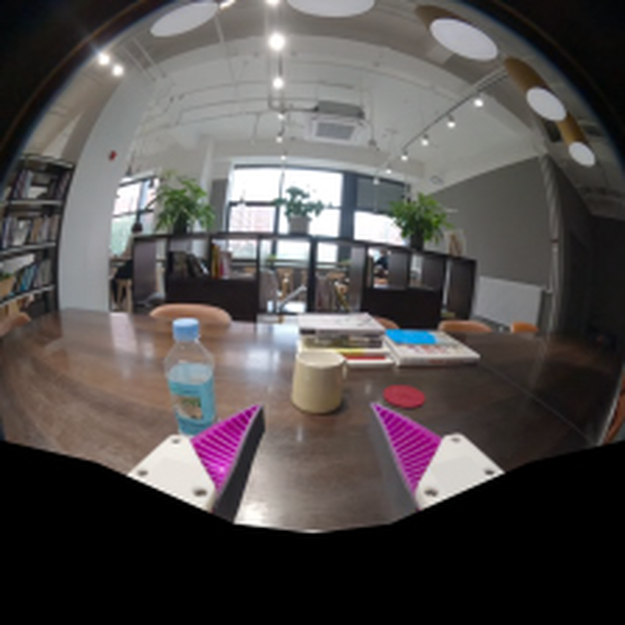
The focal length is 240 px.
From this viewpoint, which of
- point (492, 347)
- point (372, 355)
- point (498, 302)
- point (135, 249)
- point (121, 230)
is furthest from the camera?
point (121, 230)

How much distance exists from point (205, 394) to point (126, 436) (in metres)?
0.166

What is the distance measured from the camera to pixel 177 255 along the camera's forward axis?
1.643 meters

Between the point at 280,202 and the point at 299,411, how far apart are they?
5.682 feet

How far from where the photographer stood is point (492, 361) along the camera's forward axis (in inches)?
24.27

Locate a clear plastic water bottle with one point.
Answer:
[191, 378]

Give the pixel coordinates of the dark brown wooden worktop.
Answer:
(85,397)

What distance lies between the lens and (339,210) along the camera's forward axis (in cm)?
583.0

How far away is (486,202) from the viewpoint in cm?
333.7

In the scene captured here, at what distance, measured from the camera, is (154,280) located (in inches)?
76.67

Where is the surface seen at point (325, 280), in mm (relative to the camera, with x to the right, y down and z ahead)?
(84, -226, 1760)

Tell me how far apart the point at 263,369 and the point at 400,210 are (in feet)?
5.988

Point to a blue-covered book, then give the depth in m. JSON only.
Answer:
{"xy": [431, 347], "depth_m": 0.666}

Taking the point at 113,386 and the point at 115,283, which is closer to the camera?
the point at 113,386

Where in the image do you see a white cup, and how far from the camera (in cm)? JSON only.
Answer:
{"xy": [319, 380], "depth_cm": 37.8}

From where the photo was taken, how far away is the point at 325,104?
2510mm

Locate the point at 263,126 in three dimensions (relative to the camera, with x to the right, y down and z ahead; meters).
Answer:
(-1.101, -4.090, 4.157)

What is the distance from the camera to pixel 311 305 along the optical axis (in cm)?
172.7

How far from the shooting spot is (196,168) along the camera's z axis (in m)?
4.645

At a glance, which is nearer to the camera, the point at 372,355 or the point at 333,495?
the point at 333,495

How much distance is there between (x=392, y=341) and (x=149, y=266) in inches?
83.85
